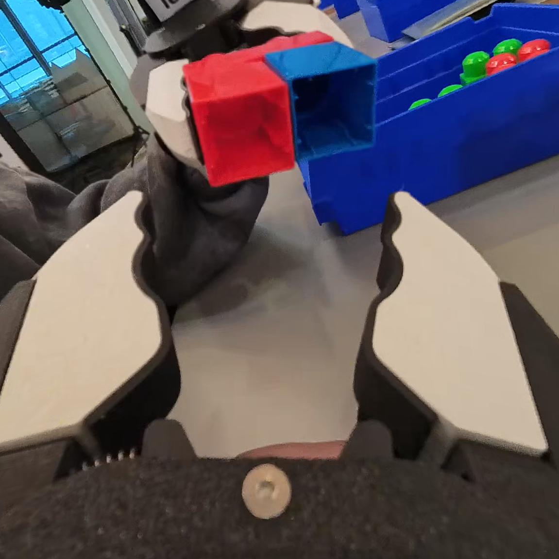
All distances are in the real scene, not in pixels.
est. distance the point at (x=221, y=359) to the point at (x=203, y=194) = 14.4 cm.
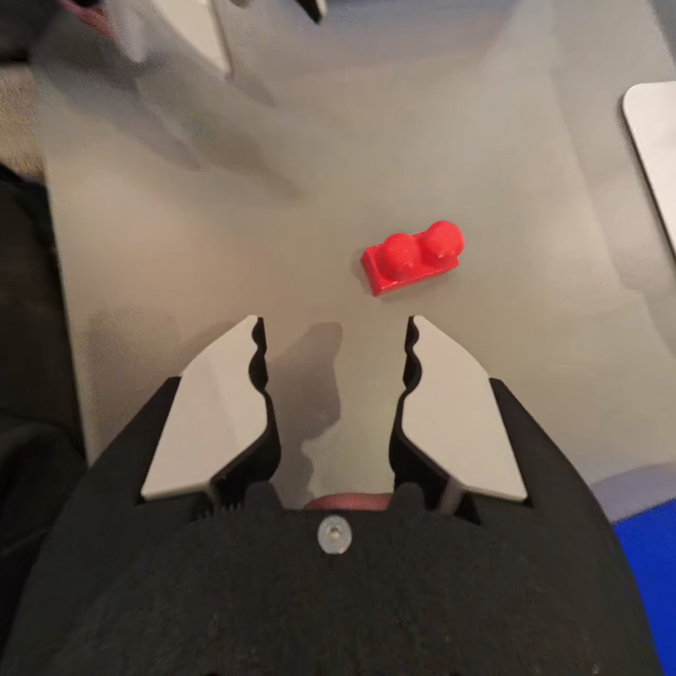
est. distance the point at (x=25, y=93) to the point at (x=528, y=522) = 42.3 cm.
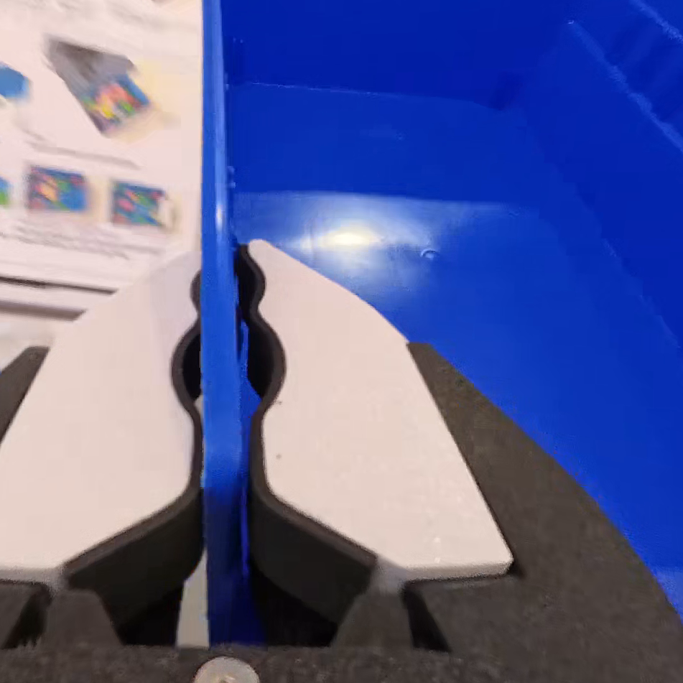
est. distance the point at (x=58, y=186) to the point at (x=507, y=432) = 41.7 cm.
